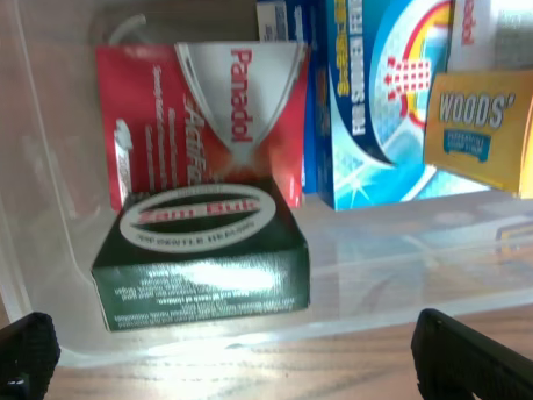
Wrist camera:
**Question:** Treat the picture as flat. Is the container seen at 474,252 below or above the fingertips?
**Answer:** Above.

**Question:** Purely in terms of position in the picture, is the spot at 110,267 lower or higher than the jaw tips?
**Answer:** Higher.

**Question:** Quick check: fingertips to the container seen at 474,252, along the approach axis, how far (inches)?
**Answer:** Approximately 4.4 in.

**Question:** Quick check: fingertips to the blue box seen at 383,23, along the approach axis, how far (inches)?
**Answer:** Approximately 4.2 in.

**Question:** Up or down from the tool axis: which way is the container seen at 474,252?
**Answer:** Down.

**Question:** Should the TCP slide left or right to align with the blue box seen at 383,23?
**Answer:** Right.

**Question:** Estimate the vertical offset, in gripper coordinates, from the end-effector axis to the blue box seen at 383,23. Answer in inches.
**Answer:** Up 2.7 in.

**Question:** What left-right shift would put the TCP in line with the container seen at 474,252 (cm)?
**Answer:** Right 14.6 cm.

